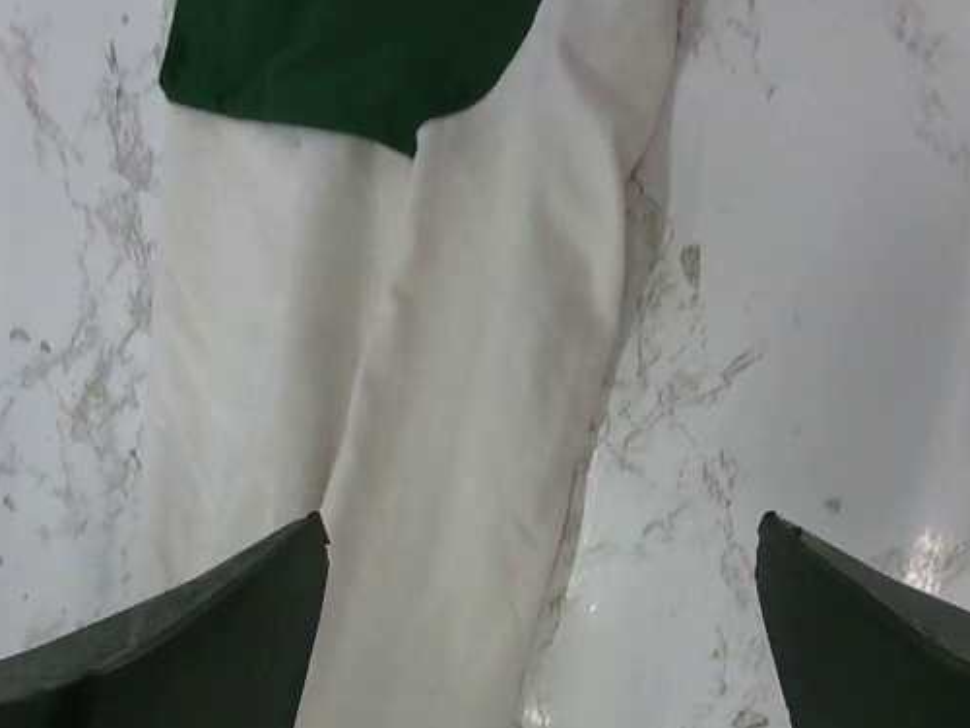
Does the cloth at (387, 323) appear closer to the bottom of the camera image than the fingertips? No.
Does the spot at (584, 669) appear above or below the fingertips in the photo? Below.
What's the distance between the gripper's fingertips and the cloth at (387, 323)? 17 cm.
